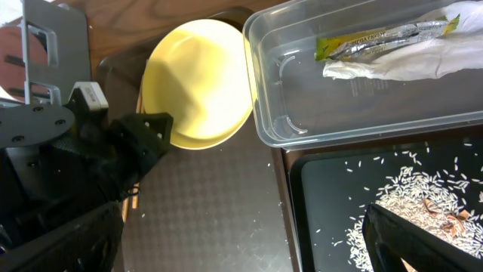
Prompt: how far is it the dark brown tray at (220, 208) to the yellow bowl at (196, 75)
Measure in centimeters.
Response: About 19.7 cm.

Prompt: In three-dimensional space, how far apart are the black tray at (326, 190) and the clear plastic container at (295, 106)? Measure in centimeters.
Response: About 11.0 cm.

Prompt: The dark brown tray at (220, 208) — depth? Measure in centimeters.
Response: About 34.5 cm.

